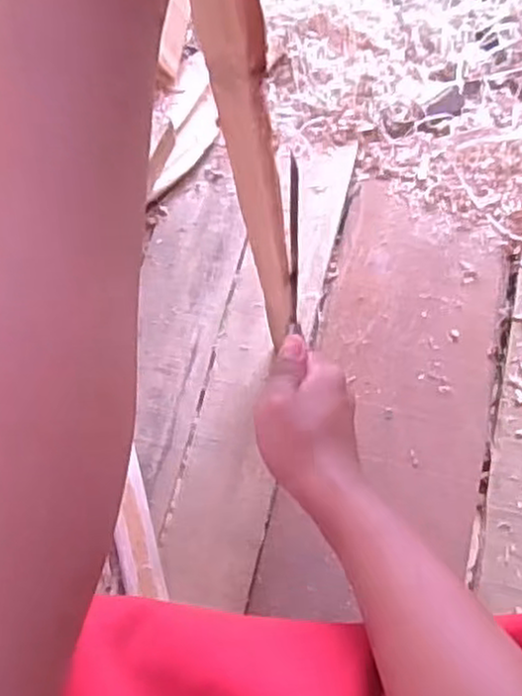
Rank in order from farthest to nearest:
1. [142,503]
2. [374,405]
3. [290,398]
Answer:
[374,405] > [142,503] > [290,398]

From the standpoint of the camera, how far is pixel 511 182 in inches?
30.75

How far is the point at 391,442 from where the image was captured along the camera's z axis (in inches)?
26.03

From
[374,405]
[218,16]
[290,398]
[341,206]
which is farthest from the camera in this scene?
[341,206]

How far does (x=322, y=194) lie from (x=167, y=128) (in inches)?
6.75

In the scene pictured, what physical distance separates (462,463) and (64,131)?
0.54 meters

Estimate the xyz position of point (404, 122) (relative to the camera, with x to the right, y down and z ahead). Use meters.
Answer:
(0.149, -0.229, 0.806)

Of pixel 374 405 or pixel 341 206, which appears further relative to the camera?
pixel 341 206

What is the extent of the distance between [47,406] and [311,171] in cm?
65.3

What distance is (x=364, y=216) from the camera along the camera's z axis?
0.77 metres

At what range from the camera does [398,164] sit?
2.601 ft

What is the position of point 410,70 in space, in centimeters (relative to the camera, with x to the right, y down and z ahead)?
(15.8, -28.7, 82.9)

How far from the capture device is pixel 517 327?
0.71 m

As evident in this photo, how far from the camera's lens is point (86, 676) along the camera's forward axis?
0.35 m

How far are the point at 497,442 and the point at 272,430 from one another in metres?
0.27

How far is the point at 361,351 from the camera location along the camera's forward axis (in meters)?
0.70

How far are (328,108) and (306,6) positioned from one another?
0.379 ft

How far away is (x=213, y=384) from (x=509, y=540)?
295mm

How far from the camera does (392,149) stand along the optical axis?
2.619ft

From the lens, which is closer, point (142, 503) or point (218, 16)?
point (218, 16)

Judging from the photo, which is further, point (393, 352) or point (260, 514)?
point (393, 352)

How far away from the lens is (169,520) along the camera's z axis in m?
0.62

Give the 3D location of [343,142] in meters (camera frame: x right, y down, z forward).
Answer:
(0.085, -0.209, 0.804)
